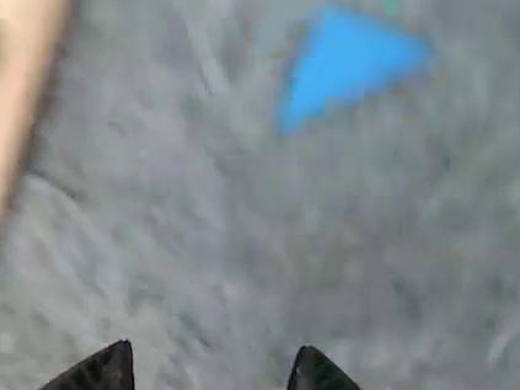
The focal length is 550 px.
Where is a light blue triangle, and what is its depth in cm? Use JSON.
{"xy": [346, 59], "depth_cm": 15.9}
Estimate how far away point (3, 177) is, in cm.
16.5
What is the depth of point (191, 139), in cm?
16.8
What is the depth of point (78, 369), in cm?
11.6
